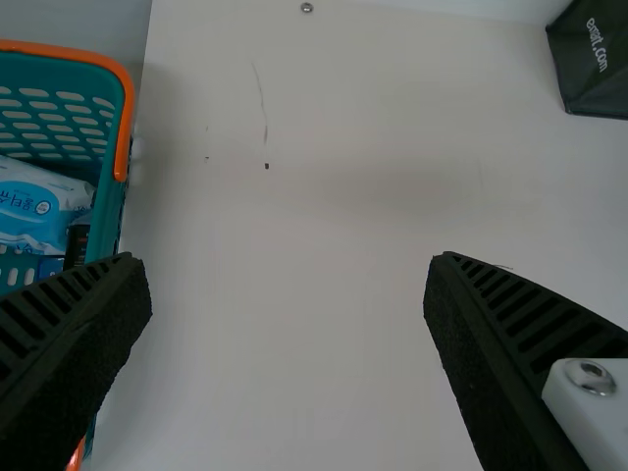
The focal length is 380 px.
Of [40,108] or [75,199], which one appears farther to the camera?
[75,199]

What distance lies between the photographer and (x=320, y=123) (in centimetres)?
40.1

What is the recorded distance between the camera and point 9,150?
1.471 ft

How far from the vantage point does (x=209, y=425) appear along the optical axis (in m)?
0.303

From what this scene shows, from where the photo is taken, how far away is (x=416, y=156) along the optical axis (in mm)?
406

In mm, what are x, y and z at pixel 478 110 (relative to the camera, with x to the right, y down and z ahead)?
(188, -136, 435)

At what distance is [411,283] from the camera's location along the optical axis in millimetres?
363

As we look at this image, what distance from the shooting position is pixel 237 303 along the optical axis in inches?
13.20

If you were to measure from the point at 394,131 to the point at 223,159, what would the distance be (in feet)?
0.601

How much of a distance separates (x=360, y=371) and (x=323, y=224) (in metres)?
0.137

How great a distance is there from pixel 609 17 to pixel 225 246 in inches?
18.32

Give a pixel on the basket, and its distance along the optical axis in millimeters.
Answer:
(111, 211), 294 millimeters

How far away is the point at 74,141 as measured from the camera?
0.440m

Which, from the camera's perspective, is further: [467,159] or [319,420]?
[467,159]

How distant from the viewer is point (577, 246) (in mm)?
400

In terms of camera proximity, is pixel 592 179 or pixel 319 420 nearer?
pixel 319 420

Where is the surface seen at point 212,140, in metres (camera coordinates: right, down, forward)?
(-0.101, -0.088, 0.379)

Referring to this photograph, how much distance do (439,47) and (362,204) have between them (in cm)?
23.1
